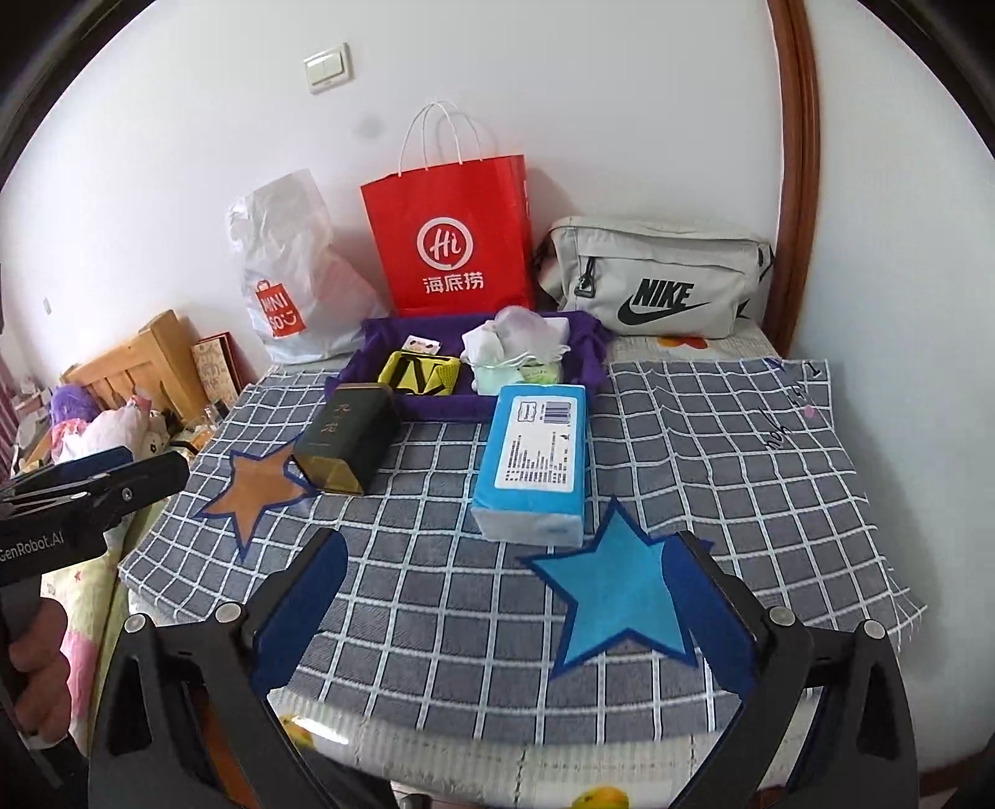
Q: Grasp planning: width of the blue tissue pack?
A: 8.8 centimetres
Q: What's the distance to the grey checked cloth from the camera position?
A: 27.1 centimetres
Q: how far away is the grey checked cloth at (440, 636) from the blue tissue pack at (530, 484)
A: 14.6 centimetres
